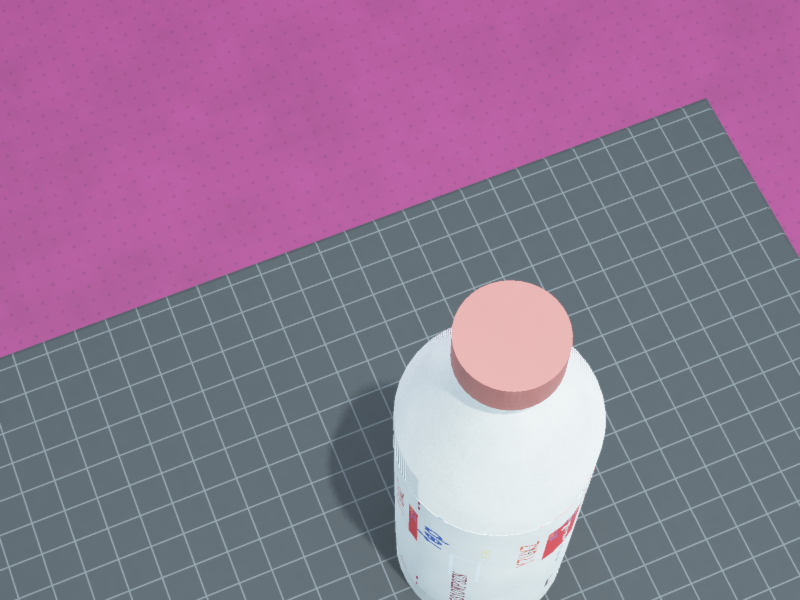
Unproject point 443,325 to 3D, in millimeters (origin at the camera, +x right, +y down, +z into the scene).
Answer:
(16, 10, 583)

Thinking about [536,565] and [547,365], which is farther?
[536,565]

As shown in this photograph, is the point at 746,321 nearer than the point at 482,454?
No

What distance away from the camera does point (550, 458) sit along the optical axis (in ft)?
1.34

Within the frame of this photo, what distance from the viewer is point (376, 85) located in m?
1.38

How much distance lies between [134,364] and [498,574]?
17.6 cm

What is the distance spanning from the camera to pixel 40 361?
578 mm

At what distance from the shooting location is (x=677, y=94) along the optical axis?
4.513ft

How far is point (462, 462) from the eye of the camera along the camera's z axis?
409mm

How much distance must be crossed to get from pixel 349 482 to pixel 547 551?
0.11 metres

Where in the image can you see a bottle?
(494, 448)

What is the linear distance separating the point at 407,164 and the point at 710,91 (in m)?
0.28

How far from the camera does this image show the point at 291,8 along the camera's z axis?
141.5 centimetres

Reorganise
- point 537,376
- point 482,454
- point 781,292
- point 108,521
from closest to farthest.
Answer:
point 537,376, point 482,454, point 108,521, point 781,292

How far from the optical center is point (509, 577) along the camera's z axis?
481mm

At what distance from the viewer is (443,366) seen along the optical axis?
0.41m

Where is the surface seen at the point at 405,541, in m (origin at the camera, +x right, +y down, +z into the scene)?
(0.002, 0.078, 0.500)

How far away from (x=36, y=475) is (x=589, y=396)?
0.765 ft
